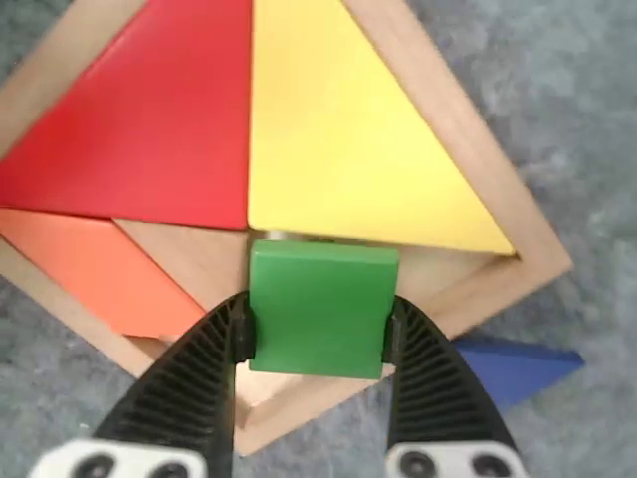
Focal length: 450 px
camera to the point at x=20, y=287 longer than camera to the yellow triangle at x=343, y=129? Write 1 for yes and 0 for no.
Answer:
1
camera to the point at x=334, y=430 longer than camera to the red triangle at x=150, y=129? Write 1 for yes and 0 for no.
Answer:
1
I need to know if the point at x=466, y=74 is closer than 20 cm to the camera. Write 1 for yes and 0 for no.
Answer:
1
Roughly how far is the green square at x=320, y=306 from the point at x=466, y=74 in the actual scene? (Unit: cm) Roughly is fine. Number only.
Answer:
7
